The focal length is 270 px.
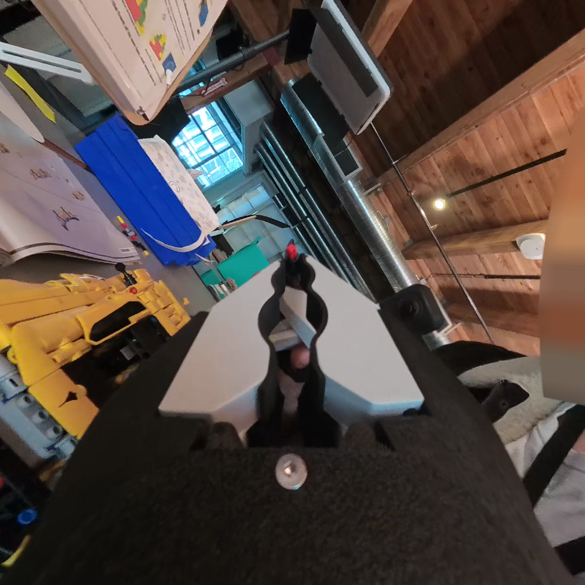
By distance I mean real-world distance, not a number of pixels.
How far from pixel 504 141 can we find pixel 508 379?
311.5cm

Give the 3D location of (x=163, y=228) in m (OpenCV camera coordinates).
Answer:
(-0.255, -0.128, 0.532)

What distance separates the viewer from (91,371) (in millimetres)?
125

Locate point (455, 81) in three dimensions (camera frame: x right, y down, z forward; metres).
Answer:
(1.543, -1.998, 2.463)

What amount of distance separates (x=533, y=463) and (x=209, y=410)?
326 millimetres

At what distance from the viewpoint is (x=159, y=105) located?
0.439 metres

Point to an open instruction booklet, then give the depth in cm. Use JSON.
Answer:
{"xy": [28, 189], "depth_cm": 25.4}

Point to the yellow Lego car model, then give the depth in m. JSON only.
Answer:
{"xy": [80, 328], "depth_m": 0.134}

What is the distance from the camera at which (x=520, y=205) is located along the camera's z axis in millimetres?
2652

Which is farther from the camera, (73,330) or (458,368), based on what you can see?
(458,368)

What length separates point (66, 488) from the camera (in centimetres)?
5.3

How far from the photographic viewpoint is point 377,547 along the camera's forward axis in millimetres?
42

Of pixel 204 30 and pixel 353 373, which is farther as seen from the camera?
pixel 204 30

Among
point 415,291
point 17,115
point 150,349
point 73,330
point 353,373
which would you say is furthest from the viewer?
point 17,115

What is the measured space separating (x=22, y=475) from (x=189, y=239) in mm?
486

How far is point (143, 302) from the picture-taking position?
0.598 ft

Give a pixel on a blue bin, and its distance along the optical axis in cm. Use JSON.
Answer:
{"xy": [139, 185], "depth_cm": 51.5}

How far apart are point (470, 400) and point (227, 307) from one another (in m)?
0.076

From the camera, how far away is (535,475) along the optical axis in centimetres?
23.8

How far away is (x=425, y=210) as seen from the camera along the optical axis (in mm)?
3856
